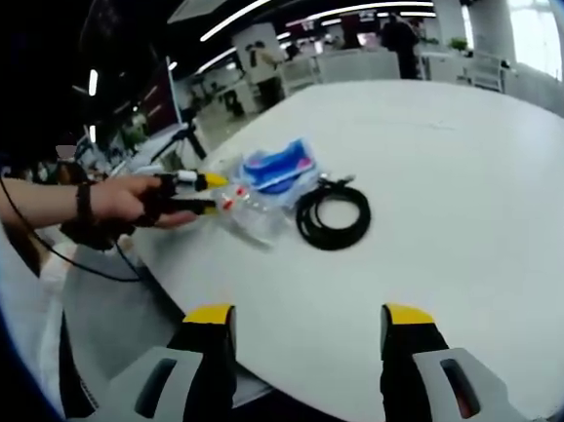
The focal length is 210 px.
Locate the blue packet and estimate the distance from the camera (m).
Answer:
(277, 167), 0.393 m

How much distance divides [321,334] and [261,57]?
12.082 ft

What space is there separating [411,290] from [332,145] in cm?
35.1

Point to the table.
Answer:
(467, 181)

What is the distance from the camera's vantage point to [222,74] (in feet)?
12.660

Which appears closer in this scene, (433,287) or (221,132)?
(433,287)

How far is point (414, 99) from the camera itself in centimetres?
51.2

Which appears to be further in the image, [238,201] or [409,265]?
[238,201]

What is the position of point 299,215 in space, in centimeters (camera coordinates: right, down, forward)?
(2.4, 0.7, 29.5)

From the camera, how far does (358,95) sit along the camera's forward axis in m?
0.680

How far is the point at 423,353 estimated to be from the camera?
0.151 ft

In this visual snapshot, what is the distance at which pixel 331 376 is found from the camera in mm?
144

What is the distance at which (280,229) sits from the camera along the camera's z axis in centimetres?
30.7

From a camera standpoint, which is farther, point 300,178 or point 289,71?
point 289,71

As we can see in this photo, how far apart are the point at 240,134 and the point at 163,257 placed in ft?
1.809

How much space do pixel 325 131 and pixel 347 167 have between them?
0.635 feet

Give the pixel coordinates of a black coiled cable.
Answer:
(336, 215)

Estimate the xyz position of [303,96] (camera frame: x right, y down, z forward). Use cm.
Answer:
(9.5, -55.4, 89.0)

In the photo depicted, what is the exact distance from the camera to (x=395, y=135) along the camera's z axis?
0.385 m

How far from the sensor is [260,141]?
0.603 meters
